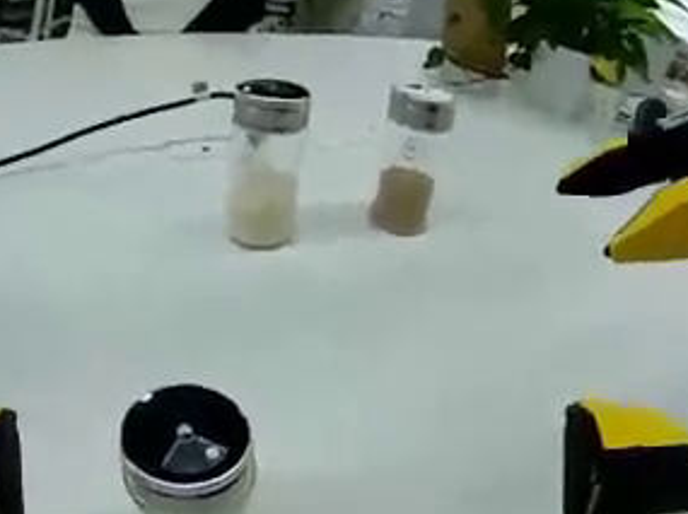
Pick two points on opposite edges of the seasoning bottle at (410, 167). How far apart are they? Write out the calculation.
Actual size ≈ 12.9 cm
Edge pixels: (399, 235), (425, 87)
Size in the image = √((425 - 399)² + (235 - 87)²) = 150 px
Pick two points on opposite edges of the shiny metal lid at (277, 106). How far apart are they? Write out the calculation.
Actual size ≈ 5.1 cm
Edge pixels: (236, 103), (308, 109)
Size in the image = √((308 - 236)² + (109 - 103)²) = 72 px
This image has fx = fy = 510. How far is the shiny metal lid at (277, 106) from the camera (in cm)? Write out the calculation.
Depth = focal length · actual size / size in the image = 510 · 5.1 / 72 = 36.1 cm
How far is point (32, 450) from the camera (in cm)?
21.2
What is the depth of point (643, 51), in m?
0.787
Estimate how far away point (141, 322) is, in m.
0.310
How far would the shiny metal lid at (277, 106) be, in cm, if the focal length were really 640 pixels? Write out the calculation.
Depth = focal length · actual size / size in the image = 640 · 5.1 / 72 = 45.3 cm
